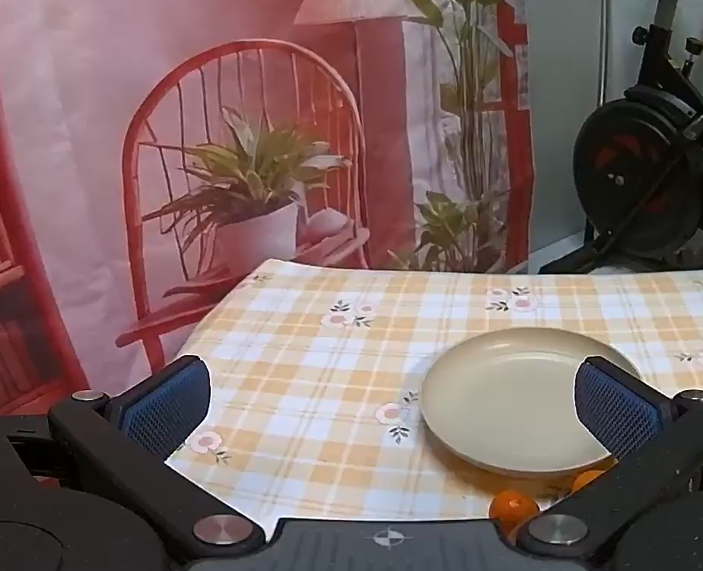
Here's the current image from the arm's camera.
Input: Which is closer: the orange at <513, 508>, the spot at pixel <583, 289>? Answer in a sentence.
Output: Between the orange at <513, 508> and the spot at pixel <583, 289>, the one more in the foreground is the orange at <513, 508>.
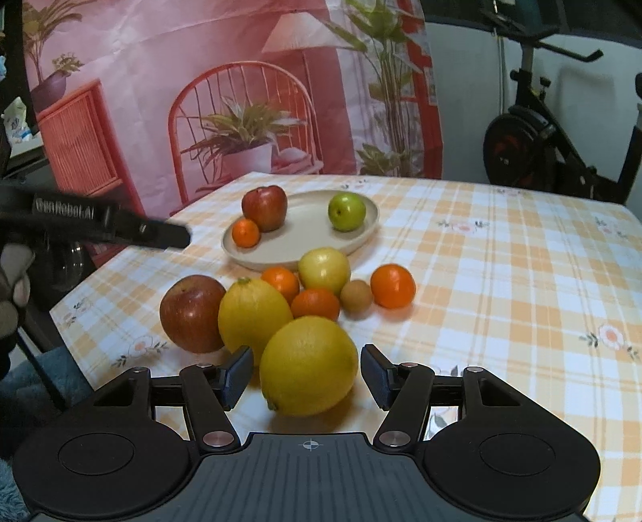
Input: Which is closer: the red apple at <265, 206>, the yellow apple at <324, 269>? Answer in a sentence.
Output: Between the red apple at <265, 206> and the yellow apple at <324, 269>, the one more in the foreground is the yellow apple.
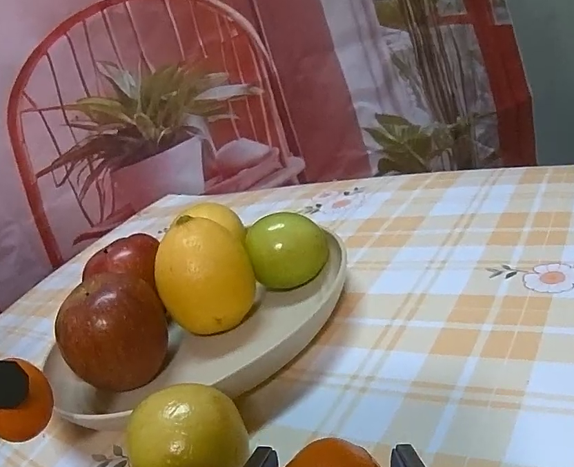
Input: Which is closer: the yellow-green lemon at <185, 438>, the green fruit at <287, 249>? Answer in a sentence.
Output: Between the yellow-green lemon at <185, 438> and the green fruit at <287, 249>, the one more in the foreground is the yellow-green lemon.
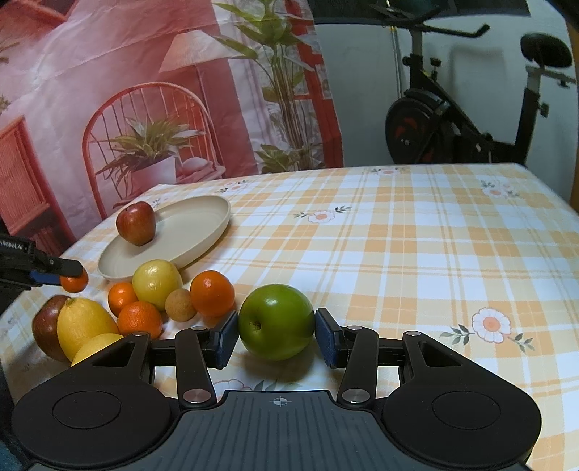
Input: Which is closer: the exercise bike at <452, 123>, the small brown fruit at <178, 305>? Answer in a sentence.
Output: Between the exercise bike at <452, 123> and the small brown fruit at <178, 305>, the one more in the foreground is the small brown fruit.
